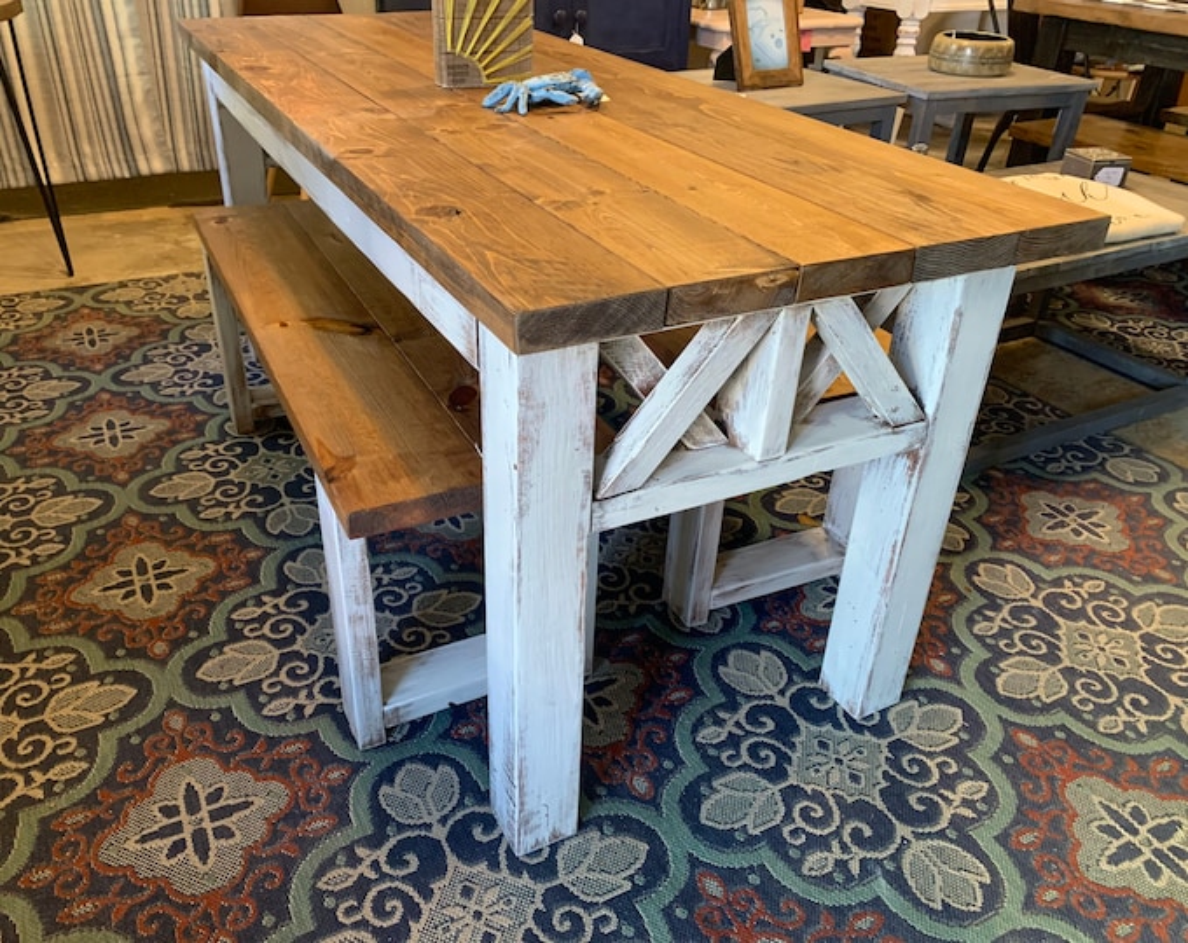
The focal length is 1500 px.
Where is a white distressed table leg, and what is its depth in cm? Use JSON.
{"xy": [537, 577], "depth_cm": 222.9}
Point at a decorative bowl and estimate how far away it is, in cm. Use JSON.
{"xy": [970, 53], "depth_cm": 469.1}
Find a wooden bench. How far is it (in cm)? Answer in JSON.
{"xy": [352, 426], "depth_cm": 253.2}
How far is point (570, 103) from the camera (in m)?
2.978
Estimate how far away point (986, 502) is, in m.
3.550
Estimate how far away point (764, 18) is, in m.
4.492
